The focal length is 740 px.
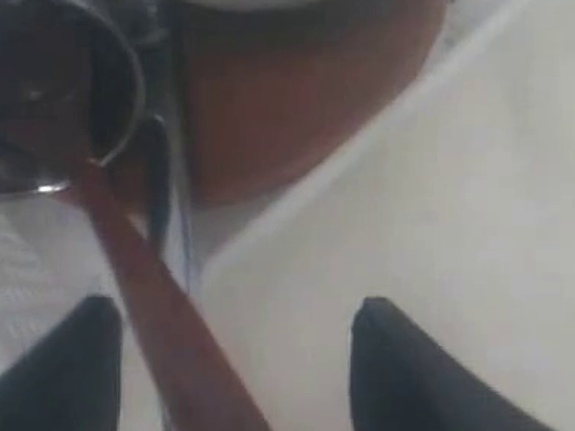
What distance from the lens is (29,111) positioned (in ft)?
0.61

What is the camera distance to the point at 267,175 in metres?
0.19

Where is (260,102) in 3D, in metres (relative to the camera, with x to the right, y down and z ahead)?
(-0.007, -0.030, 0.198)

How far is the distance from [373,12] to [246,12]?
0.04 metres

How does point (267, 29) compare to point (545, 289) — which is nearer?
point (267, 29)

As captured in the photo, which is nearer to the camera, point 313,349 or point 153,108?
point 153,108

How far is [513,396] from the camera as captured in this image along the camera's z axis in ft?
0.83

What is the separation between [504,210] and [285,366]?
9.3 centimetres

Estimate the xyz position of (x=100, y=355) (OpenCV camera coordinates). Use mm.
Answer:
(-26, 19, 102)

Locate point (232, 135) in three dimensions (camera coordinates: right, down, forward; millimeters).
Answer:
(-14, -21, 194)

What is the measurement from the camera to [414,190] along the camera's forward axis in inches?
10.54

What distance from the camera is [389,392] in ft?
0.33

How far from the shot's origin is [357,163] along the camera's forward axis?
0.883 ft

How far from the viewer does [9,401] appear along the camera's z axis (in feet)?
0.27

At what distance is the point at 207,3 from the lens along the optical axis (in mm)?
193

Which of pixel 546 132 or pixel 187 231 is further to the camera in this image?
pixel 546 132

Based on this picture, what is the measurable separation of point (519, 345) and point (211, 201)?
0.13 metres

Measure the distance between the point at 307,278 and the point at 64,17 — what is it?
0.13 meters

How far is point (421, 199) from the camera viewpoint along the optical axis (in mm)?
267

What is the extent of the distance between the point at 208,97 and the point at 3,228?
10.0 centimetres

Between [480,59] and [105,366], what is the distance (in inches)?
8.37
